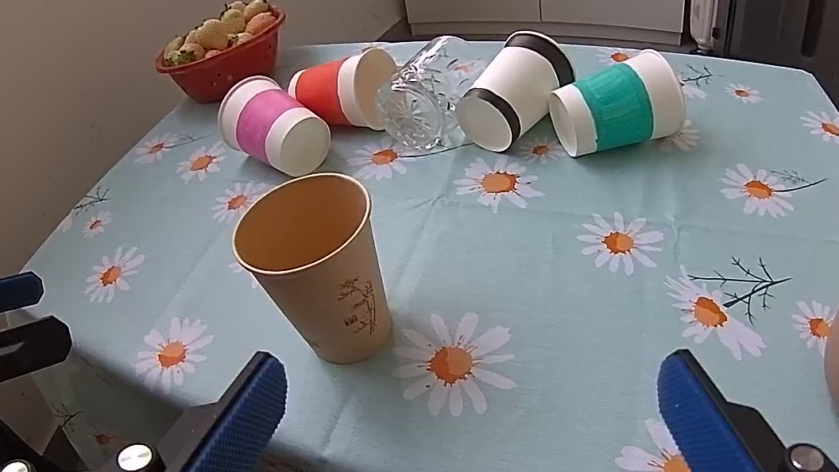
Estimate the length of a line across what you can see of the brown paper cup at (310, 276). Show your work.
Actual size ≈ 10.0 cm
Endpoints: (294, 178), (325, 360)
Apparent size = √((325 − 294)² + (360 − 178)²) = 185 px
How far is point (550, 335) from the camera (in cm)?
26.3
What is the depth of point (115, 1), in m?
0.64
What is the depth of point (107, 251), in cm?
36.1
